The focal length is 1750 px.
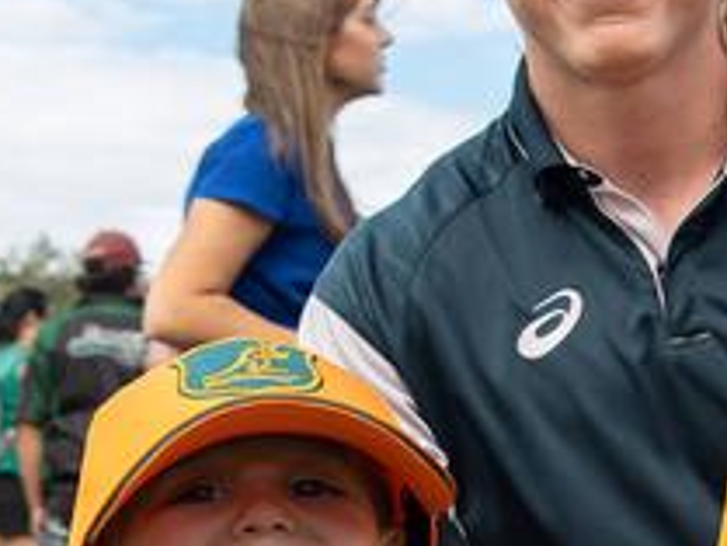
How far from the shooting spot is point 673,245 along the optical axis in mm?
2484

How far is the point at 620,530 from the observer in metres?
2.45

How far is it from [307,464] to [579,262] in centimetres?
60

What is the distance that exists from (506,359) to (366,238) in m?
0.36

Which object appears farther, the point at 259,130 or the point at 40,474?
the point at 40,474

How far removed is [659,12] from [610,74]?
11cm

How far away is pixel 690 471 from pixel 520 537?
29cm

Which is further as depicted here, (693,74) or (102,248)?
(102,248)

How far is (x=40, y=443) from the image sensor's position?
23.4ft

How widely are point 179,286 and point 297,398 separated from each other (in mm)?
2123

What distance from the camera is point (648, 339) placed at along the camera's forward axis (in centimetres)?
243

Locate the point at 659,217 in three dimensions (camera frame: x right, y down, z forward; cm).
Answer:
(44, -8, 256)

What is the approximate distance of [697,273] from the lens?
247 cm

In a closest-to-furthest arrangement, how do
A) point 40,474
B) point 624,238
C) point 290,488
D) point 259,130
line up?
point 290,488 < point 624,238 < point 259,130 < point 40,474

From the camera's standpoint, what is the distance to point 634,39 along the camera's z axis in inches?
96.9

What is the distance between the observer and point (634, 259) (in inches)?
98.7

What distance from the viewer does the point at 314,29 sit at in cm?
446

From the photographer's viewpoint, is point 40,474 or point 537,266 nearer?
point 537,266

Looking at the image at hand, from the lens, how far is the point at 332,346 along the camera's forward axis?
2.66 metres

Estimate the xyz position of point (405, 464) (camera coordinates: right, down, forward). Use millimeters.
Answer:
(53, 238, 2180)

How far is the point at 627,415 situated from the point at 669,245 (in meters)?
0.26

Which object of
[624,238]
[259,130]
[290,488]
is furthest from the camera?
[259,130]

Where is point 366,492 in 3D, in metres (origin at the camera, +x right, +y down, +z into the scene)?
(0.01, 0.28, 2.21)
